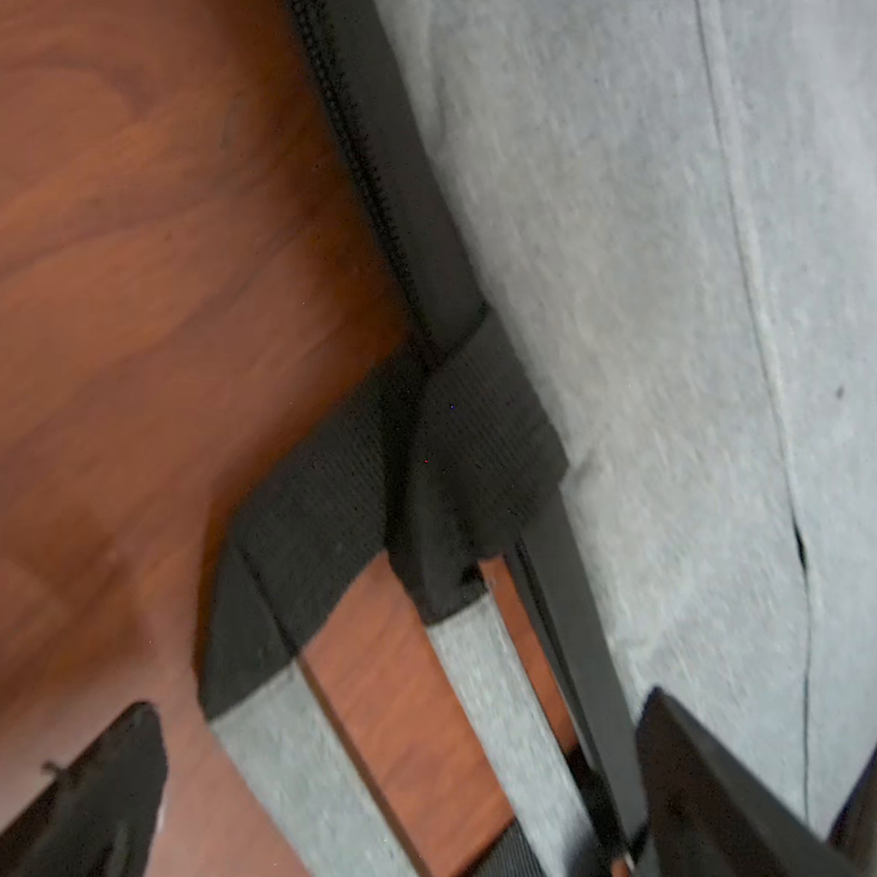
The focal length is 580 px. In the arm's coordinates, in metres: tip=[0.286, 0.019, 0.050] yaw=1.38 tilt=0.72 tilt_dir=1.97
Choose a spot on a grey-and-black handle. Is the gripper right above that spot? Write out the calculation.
Grey-and-black handle: at (291, 756)
Going straight down, the gripper lands at: (309, 616)
Offset right in the picture ≈ -0.004 m
Offset up in the picture ≈ -0.029 m
Picture right, in the arm's axes = (cos(yaw), sin(yaw)) = (cos(1.38), sin(1.38)) = (0.190, 0.982)
Picture up, in the arm's axes = (-sin(yaw), cos(yaw)) = (-0.982, 0.190)
Move = offset right * picture right + offset up * picture up = -0.004 * (0.190, 0.982) + (-0.029) * (-0.982, 0.190) = (0.028, -0.009) m
Target = tip + move = (0.286, 0.019) + (0.028, -0.009) = (0.314, 0.010) m
Distance to move = sqrt(0.028^2 + (-0.009)^2) = 0.029 m
Lined up (within 0.02 m)? 0.029 >= 0.02, so no
